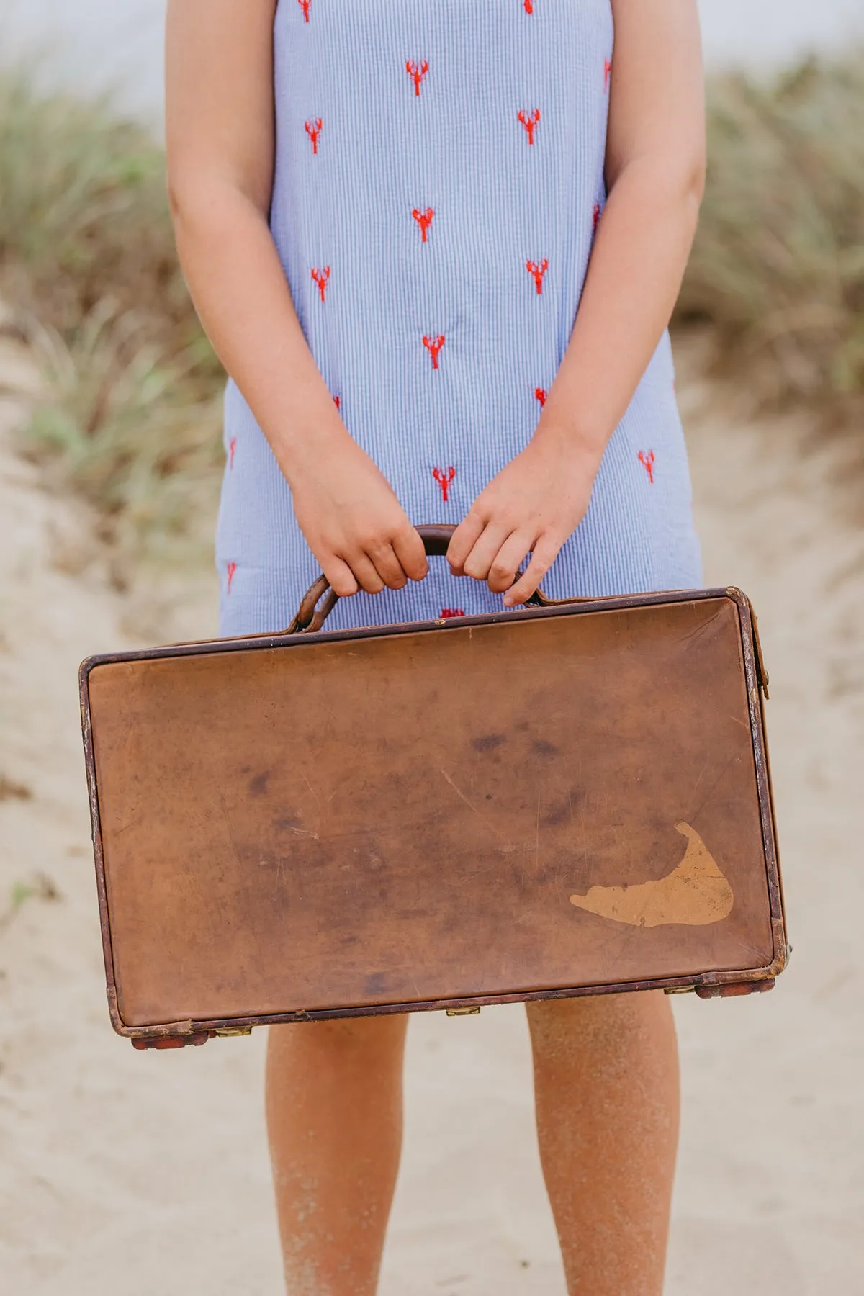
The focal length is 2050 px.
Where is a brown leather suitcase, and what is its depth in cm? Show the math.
Location: (433, 813)
Endpoints: (96, 849), (770, 782)
Size in the image = √((770 − 96)² + (849 − 782)²) = 677 px
Real size ≈ 52.0 cm
Depth = focal length × real size / size in the image = 2050 × 52.0 / 677 = 157.5 cm
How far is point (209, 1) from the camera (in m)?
1.683
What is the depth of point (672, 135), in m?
1.694
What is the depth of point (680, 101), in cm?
170.7
